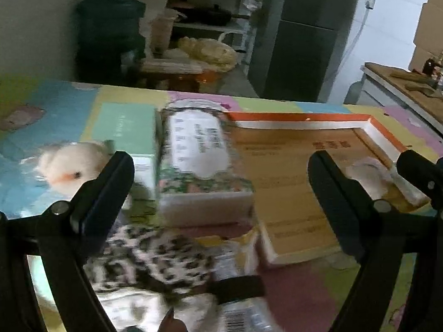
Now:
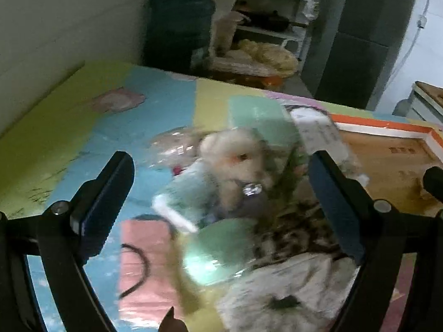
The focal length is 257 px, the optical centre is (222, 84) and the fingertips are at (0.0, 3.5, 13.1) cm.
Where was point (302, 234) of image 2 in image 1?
[125, 265]
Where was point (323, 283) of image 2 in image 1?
[160, 322]
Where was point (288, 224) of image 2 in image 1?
[115, 252]
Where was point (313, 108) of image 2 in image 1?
[201, 109]
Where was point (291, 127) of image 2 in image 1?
[163, 134]
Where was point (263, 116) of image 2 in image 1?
[129, 125]
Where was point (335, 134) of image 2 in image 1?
[220, 139]
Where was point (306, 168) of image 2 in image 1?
[167, 183]
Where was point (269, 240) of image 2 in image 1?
[100, 266]
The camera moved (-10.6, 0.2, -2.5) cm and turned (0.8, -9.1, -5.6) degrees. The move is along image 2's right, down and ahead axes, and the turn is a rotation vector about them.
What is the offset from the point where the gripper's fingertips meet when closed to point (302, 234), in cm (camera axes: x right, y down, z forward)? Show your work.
Same point in image 1: (125, 265)
Lens distortion: too large to triangulate
Depth ≈ 15.3 cm
Right of the camera ≈ 5.6 cm
Down from the camera ≈ 10.6 cm
Offset = (right, down, depth) - fingertips = (5.6, 10.6, 15.3) - (0.0, 3.5, 13.1) = (5.6, 7.1, 2.2) cm
Would closing now pinch that exact spot? no
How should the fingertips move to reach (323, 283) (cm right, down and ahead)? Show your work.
Same point in image 1: (160, 322)
Lens distortion: too large to triangulate
Depth ≈ 12.8 cm
Right of the camera ≈ 7.0 cm
Down from the camera ≈ 13.9 cm
Offset = (right, down, depth) - fingertips = (7.0, 13.9, 12.8) - (0.0, 3.5, 13.1) = (7.0, 10.4, -0.3) cm
Would closing now pinch that exact spot? no
